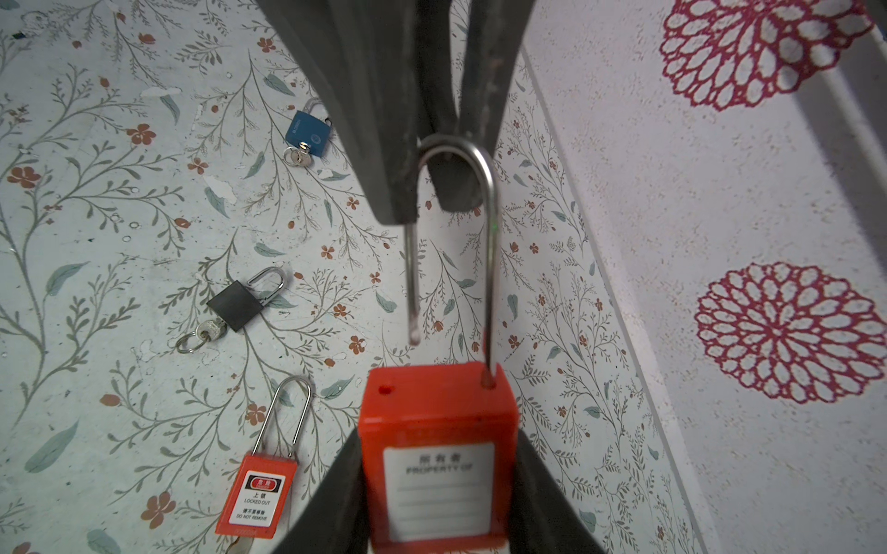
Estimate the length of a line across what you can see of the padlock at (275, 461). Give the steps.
Physical size ~ 3.5 cm
Edge pixels: (251, 452), (296, 470)
Size in the image = sqrt((296 - 251)**2 + (470 - 452)**2) = 48 px
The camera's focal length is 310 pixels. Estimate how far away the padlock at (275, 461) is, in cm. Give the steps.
Distance from the camera = focal length * physical size / size in the image = 310 * 3.5 / 48 = 22.6 cm
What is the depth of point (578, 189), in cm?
59.8
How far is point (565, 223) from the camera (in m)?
0.521
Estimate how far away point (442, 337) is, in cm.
35.4
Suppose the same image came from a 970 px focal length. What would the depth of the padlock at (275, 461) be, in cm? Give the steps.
Distance from the camera = focal length * physical size / size in the image = 970 * 3.5 / 48 = 70.7 cm
